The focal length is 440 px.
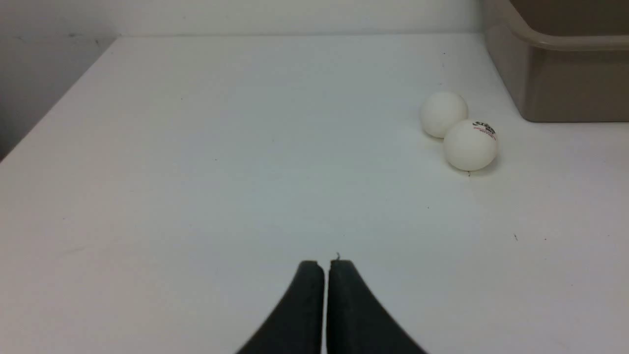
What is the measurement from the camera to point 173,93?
45.1cm

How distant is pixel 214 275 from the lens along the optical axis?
0.285 m

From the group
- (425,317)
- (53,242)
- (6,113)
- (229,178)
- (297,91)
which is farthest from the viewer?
(6,113)

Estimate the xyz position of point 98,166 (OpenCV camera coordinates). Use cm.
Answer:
(-18.0, -1.3, 36.8)

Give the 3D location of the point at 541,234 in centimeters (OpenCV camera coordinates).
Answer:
(15.3, 3.6, 30.3)

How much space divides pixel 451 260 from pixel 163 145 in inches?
10.05

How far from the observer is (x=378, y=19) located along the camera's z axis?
21.14 inches

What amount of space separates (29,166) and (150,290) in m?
0.182

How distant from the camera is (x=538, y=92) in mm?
372

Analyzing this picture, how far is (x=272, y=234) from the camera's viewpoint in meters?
0.309

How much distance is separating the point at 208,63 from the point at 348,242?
0.964 ft

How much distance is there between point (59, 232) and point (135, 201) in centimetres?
5.4

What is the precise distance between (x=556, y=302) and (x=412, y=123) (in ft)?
0.632

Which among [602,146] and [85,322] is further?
[602,146]

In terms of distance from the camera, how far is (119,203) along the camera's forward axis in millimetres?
335

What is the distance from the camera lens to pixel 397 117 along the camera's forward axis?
1.338 ft

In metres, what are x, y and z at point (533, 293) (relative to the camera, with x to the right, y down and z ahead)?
(0.131, 0.067, 0.270)

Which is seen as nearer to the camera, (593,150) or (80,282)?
(80,282)

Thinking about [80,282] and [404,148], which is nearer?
[80,282]

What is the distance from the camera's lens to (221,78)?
1.532 feet

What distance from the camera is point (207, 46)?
1.715 ft

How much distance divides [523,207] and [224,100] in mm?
285

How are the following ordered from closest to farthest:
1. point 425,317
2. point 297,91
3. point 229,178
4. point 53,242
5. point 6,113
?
point 425,317 < point 53,242 < point 229,178 < point 297,91 < point 6,113
